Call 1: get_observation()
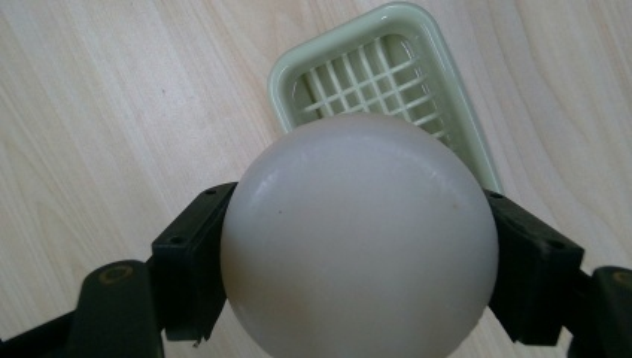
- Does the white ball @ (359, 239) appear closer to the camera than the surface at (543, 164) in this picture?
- Yes
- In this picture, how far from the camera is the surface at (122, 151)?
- 19.2 cm
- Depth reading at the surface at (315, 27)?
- 17.9 cm
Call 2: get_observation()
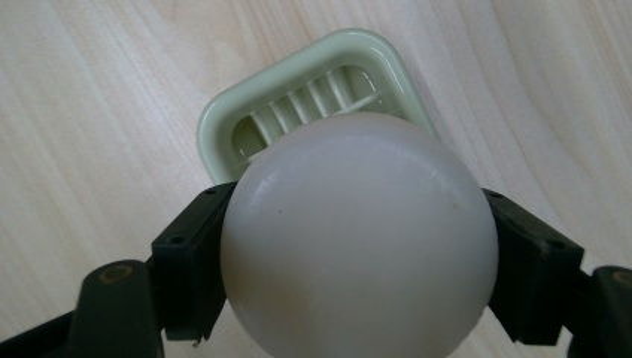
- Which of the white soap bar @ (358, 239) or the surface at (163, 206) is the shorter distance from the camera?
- The white soap bar @ (358, 239)
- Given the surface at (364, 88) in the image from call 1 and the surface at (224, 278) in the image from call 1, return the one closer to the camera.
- The surface at (224, 278) in the image from call 1
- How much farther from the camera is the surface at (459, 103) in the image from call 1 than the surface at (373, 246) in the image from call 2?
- 8.1 cm
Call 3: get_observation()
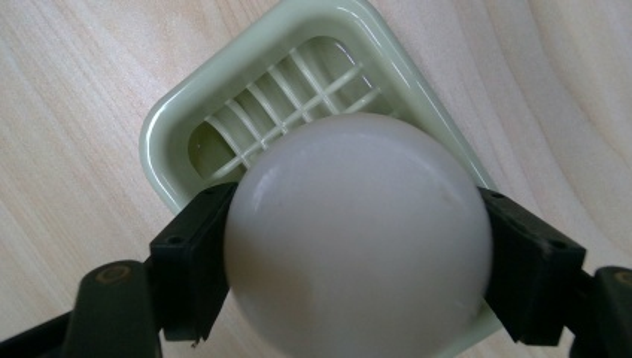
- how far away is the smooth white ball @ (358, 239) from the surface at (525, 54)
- 10.3 cm
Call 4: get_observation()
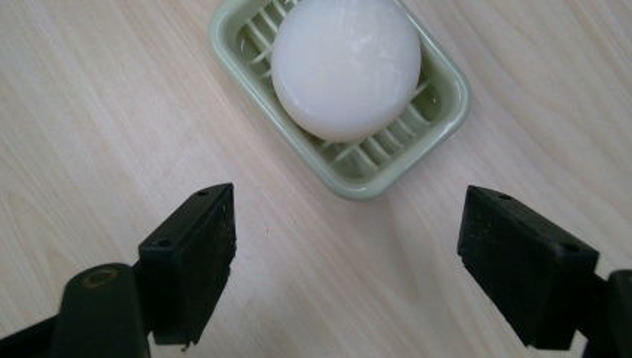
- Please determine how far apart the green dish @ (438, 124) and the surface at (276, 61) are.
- 8.2 cm
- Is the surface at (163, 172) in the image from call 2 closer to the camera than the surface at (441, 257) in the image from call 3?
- No
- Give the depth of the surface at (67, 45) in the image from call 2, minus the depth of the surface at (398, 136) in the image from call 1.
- 8.4 cm
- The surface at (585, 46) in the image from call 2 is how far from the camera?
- 14.2 cm
